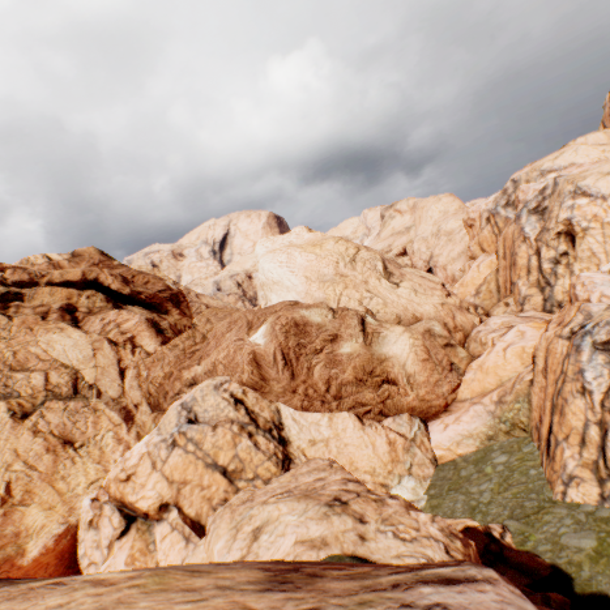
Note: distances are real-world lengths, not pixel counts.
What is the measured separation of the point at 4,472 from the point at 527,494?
2997cm

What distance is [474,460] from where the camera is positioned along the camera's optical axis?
84.9 feet

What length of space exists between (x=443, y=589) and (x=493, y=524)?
1905cm

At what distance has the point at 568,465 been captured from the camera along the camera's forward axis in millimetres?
18368

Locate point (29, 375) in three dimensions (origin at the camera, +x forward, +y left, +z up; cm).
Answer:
(3126, 1922, -502)

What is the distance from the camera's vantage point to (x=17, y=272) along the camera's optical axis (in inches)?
1537

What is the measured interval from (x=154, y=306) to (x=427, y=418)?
3055cm

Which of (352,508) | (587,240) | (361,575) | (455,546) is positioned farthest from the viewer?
(587,240)

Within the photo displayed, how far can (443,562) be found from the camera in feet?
11.6

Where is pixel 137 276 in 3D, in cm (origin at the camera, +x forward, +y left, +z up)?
(5071, 1921, 328)

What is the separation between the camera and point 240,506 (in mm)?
8785

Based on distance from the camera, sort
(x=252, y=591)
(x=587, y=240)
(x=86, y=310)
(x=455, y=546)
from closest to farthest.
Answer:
(x=252, y=591)
(x=455, y=546)
(x=587, y=240)
(x=86, y=310)

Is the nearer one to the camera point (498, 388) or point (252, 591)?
point (252, 591)

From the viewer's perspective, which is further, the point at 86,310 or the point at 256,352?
the point at 86,310

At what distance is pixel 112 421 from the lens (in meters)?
31.6

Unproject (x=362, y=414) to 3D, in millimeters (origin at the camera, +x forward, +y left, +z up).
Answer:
(29963, -4276, -7991)

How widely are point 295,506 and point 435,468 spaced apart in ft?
75.5

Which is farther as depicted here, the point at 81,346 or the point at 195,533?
the point at 81,346

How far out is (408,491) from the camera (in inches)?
995

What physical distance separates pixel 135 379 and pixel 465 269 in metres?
49.7

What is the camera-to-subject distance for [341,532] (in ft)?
21.9

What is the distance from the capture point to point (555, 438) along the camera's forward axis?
19840mm

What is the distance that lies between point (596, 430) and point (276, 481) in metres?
15.3
